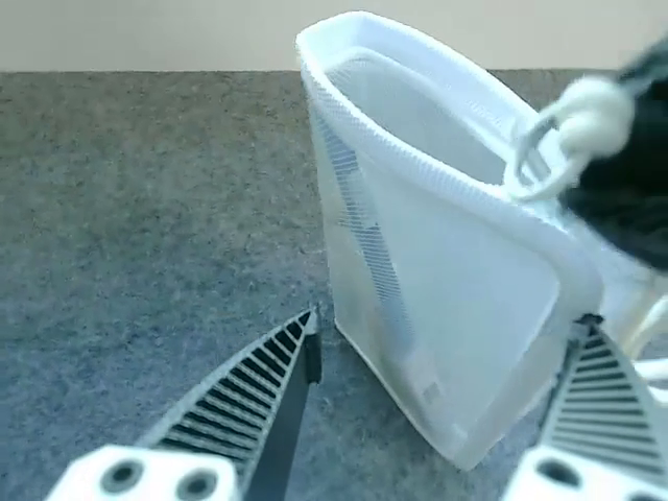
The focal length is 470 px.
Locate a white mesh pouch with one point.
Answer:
(438,271)

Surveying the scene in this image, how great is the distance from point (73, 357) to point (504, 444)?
27.4cm

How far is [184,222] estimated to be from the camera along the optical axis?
37.6cm

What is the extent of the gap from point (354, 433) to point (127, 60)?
16.90 inches

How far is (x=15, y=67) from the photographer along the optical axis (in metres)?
0.48

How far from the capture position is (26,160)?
401 millimetres

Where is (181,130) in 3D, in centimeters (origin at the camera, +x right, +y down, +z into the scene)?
(-13.9, -11.1, 44.5)

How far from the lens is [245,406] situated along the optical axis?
3.75 inches

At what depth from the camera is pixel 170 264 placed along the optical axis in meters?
0.35

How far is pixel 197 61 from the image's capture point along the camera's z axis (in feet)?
1.64

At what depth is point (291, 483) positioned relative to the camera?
0.872 feet

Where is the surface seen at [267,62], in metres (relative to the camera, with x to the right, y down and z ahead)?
(-0.066, -0.202, 0.510)

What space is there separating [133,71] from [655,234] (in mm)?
520

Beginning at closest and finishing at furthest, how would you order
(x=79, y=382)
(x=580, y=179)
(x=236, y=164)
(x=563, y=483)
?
(x=563, y=483) < (x=580, y=179) < (x=79, y=382) < (x=236, y=164)

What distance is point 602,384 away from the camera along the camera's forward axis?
0.09 metres

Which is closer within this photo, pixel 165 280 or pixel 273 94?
pixel 165 280

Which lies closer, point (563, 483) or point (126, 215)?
point (563, 483)

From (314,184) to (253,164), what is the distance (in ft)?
0.20
